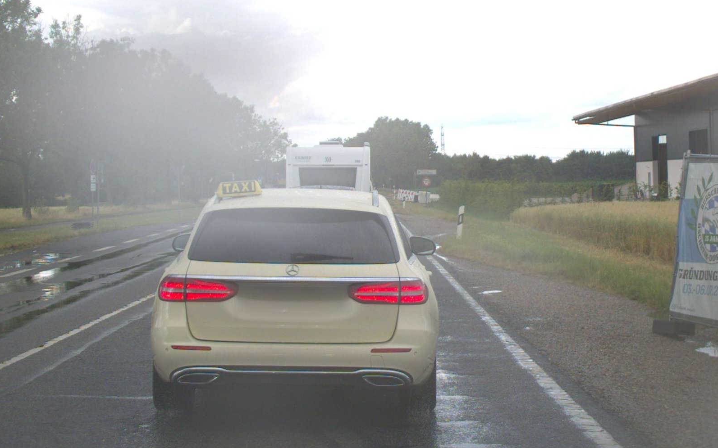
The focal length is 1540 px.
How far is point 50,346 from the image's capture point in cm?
1436

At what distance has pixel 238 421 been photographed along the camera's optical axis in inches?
353

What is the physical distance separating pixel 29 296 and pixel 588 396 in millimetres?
12354

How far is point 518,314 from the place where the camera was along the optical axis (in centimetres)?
1906

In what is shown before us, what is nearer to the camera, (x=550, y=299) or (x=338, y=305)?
(x=338, y=305)

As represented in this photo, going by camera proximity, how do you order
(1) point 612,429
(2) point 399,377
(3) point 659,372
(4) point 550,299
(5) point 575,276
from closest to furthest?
(2) point 399,377 < (1) point 612,429 < (3) point 659,372 < (4) point 550,299 < (5) point 575,276

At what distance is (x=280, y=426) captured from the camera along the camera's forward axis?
9204 millimetres

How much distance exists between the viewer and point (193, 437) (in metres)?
9.06

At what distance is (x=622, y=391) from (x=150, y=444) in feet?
14.3

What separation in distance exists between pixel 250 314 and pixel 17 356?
5.32 meters

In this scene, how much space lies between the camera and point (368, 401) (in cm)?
899

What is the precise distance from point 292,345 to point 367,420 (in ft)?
2.00

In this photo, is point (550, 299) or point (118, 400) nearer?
point (118, 400)

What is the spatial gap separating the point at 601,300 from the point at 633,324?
11.4ft

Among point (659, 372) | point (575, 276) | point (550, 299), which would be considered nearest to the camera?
point (659, 372)

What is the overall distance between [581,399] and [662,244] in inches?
1021

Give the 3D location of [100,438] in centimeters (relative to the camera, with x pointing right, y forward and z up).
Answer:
(-150, 900, -124)

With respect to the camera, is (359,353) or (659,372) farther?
(659,372)

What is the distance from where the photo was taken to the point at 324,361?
8911 millimetres

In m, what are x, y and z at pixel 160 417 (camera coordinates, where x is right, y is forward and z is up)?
(-1.19, 9.27, -1.15)

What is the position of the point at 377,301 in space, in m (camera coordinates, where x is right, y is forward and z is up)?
(0.11, 8.99, -0.45)

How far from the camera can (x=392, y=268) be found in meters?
8.98

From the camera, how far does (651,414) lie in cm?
1079
